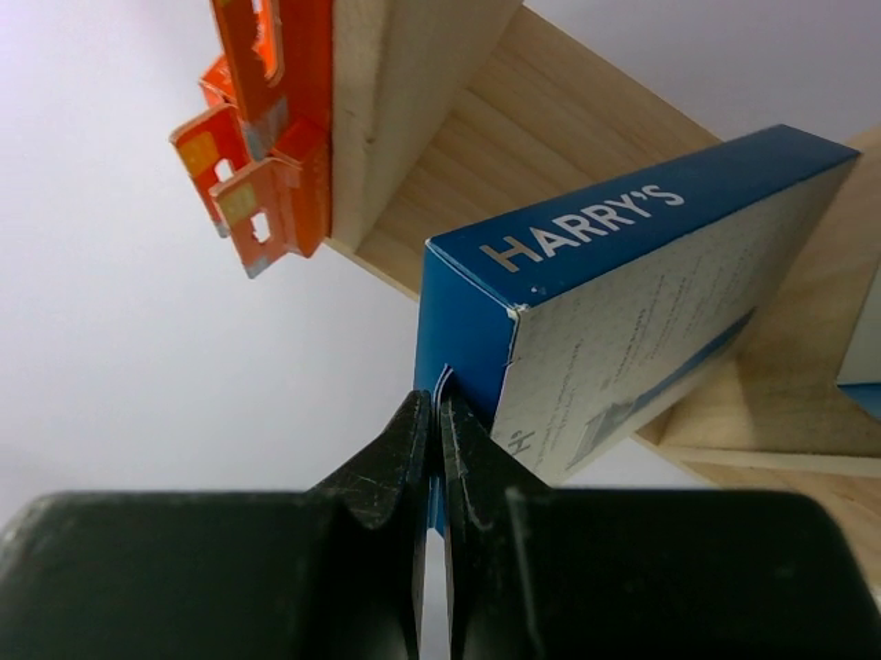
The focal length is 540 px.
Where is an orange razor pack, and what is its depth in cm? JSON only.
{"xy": [255, 151], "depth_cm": 17.6}
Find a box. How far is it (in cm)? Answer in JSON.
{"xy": [576, 310], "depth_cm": 12.5}
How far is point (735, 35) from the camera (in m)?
0.433
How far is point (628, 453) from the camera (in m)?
0.542
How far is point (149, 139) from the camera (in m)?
0.505
